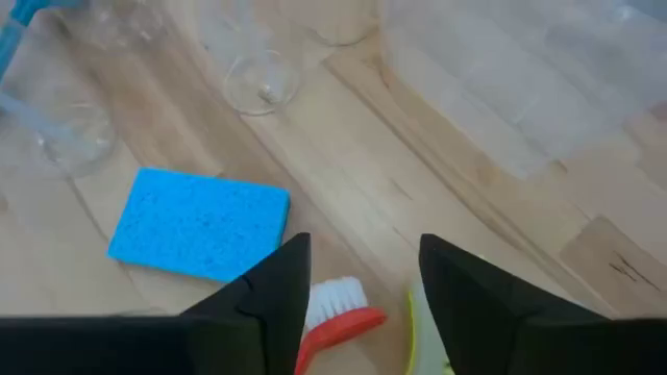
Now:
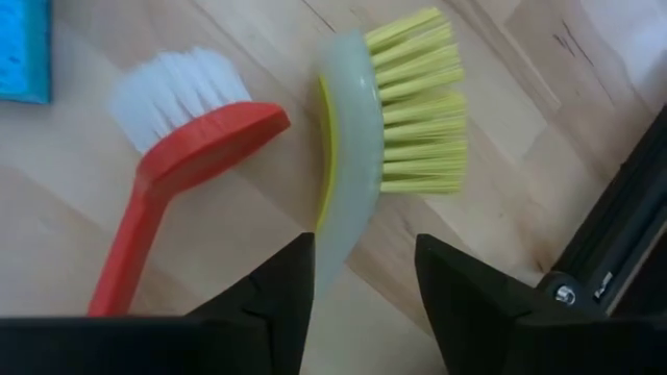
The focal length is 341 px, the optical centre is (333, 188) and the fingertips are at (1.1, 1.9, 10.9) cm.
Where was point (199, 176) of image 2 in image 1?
[332, 343]
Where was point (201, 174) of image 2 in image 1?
[333, 342]
